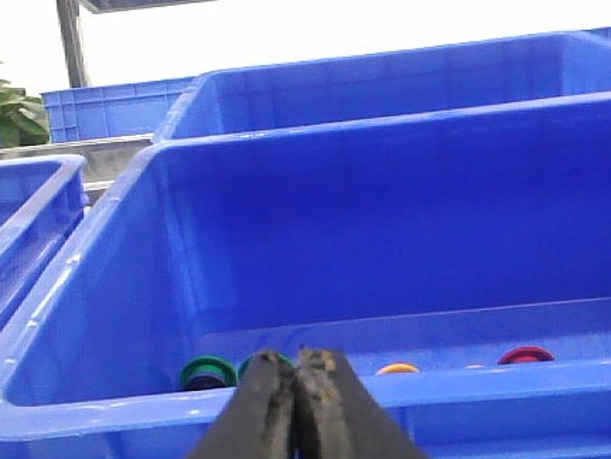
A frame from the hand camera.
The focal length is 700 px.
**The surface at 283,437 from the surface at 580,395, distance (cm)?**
14.9

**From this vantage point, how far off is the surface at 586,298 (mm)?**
546

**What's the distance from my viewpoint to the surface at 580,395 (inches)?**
8.3

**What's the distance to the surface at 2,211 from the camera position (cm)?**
50.0

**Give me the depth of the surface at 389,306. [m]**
0.544

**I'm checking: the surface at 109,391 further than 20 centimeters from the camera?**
Yes.

